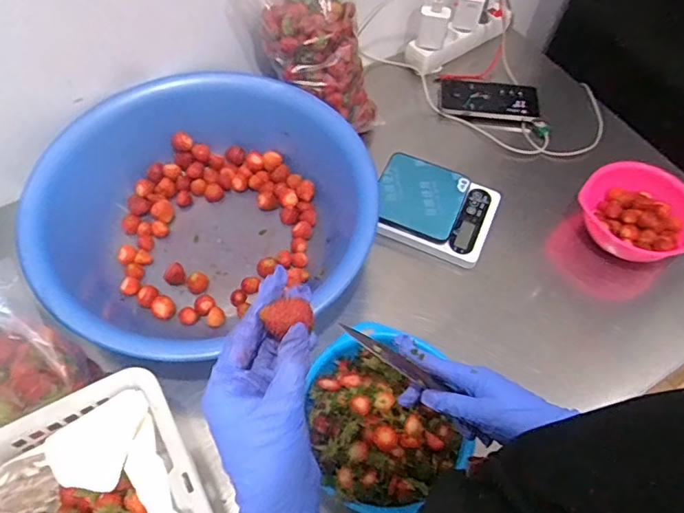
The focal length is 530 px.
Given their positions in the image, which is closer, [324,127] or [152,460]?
[152,460]

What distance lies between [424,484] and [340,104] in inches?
20.27

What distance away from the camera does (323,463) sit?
0.526 meters

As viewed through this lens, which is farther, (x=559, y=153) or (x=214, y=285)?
(x=559, y=153)

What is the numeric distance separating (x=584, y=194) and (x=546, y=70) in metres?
0.295

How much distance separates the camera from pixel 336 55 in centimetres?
72.2

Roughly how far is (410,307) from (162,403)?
35.3 cm

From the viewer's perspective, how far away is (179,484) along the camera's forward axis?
421 mm

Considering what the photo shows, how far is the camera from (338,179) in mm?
733

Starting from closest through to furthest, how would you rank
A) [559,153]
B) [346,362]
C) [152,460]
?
[152,460] → [346,362] → [559,153]

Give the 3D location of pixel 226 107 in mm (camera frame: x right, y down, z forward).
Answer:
(-166, -214, 756)

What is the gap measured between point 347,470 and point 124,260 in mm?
399

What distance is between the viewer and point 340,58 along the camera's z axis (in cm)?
72.7

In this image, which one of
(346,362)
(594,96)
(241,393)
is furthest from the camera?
(594,96)

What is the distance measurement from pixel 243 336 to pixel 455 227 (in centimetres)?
49.7

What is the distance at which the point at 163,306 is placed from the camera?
25.79 inches

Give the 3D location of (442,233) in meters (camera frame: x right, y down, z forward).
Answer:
(0.137, -0.032, 0.722)

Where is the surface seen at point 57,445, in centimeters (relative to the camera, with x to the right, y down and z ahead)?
(-24.7, 16.4, 45.7)

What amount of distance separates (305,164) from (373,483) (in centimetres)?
44.0

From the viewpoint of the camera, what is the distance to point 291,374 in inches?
11.46

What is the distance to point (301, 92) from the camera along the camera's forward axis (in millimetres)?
731

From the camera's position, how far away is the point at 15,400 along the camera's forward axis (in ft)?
1.456

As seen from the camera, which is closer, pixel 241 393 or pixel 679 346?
pixel 241 393
